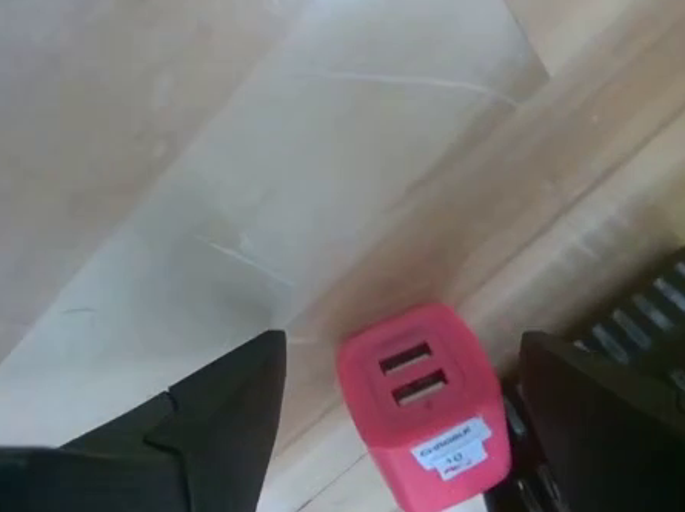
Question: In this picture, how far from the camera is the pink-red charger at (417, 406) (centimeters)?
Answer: 11.0 centimeters

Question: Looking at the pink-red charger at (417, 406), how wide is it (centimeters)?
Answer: 3.2 centimeters

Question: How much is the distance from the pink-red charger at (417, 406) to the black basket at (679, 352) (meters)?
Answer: 0.068 meters

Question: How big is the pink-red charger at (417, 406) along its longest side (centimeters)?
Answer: 4.7 centimeters

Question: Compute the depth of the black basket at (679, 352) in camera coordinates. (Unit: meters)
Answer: 0.122 meters

